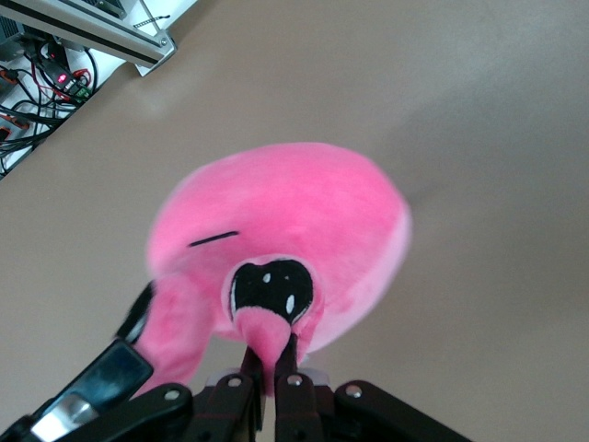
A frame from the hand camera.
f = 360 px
Where along the depth axis is the spot at (x=379, y=139), counting from the camera (m)? Roughly is fine. Leave out the unit.
0.54
Looking at this photo, what's the depth of the spot at (x=177, y=252) (m)? Roughly is fine. Leave out the unit.
0.25
Tell me how far into the scene the spot at (x=520, y=388) sits, measured from the camera. (Unit: m) Roughly is fine. Leave out the unit.
0.56
How far do you reckon the spot at (x=331, y=296) is from the spot at (x=177, y=252) (m)? Roughly is fine. Leave out the unit.
0.11
At what distance from the camera does the spot at (x=331, y=296) appear (m)? Roughly is fine. Leave out the unit.
0.23
